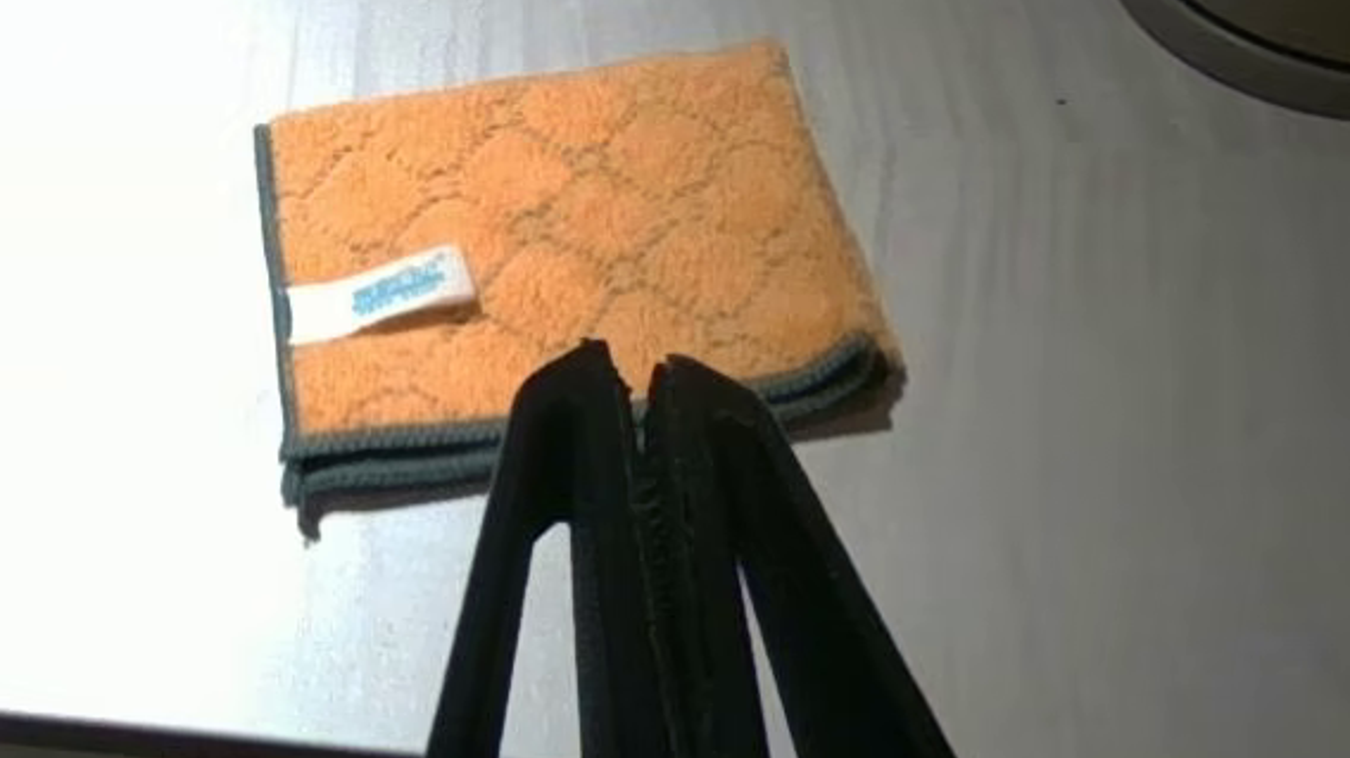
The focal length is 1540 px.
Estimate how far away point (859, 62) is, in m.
0.453
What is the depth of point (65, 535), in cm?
38.3
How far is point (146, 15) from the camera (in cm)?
48.6
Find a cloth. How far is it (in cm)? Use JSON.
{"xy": [623, 184], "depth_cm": 41.1}
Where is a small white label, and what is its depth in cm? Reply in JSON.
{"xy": [412, 283], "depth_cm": 39.5}
